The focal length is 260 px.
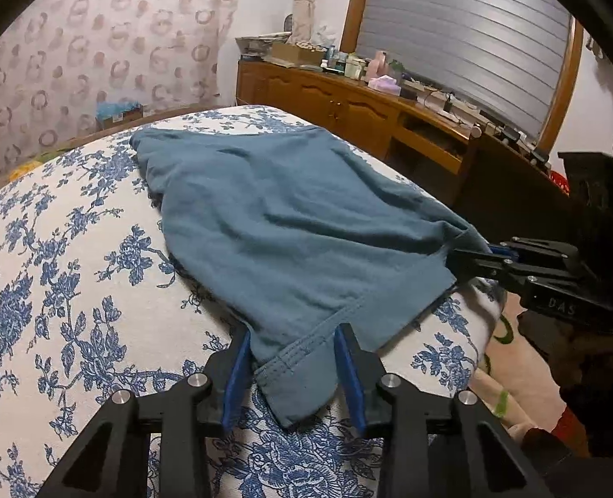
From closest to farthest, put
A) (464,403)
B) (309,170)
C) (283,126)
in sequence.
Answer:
(464,403) → (309,170) → (283,126)

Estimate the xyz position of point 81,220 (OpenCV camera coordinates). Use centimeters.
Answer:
(-18.8, -2.9, 16.0)

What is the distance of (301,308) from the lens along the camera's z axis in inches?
5.47

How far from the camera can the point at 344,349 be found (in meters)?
0.097

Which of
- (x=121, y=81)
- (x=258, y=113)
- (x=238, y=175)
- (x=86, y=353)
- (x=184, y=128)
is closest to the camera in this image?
(x=86, y=353)

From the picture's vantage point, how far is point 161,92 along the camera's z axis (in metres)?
1.500

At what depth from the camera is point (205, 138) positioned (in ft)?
0.840

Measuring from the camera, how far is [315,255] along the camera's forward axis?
170 millimetres

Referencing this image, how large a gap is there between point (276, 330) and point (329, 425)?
0.054 metres

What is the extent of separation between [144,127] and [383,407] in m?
0.425

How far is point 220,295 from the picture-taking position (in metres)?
0.132

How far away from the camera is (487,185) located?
619 millimetres

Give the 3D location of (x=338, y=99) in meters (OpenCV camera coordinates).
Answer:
(0.191, -0.858, 1.322)

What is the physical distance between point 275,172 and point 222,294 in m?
0.137

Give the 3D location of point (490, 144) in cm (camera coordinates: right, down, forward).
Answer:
(48.0, -28.3, 52.2)

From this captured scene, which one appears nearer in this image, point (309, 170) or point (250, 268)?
point (250, 268)

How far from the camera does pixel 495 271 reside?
160 millimetres

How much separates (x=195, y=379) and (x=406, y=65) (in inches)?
75.43

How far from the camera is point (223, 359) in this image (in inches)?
3.39

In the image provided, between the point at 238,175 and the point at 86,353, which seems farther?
the point at 238,175

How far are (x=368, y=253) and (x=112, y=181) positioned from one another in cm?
24.6

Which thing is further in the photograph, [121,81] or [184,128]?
[121,81]

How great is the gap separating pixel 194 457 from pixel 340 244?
0.513ft
